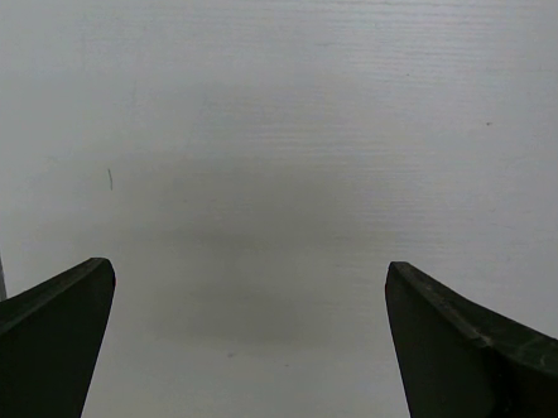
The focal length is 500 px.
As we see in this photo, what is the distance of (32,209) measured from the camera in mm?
307

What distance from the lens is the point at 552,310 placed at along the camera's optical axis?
12.41 inches

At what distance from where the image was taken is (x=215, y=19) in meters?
0.269

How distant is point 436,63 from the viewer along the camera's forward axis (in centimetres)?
27.2

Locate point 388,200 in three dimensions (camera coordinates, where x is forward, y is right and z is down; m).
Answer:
(0.297, 0.065, -0.005)

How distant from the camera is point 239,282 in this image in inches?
12.49

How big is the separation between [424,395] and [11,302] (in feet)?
0.309

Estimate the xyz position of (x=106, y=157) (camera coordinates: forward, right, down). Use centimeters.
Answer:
(29.5, -10.4, -3.1)

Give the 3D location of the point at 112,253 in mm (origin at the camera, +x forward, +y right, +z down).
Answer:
(315, -107, 28)

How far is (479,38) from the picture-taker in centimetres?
26.8

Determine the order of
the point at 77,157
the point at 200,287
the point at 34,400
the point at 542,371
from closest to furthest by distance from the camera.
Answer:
the point at 542,371, the point at 34,400, the point at 77,157, the point at 200,287

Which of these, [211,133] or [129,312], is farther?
[129,312]

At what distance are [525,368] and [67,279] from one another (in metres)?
0.102

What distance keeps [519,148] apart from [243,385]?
0.233 m

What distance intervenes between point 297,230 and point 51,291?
0.203m

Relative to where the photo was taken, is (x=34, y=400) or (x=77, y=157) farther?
(x=77, y=157)

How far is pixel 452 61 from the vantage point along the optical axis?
0.272 m

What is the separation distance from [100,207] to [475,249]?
232mm

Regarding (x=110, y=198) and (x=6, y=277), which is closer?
(x=110, y=198)

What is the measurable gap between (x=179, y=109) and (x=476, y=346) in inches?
9.20

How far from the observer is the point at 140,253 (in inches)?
12.36

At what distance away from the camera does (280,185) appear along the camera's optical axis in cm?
29.6

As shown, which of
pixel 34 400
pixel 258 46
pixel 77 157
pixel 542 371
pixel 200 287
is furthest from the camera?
pixel 200 287
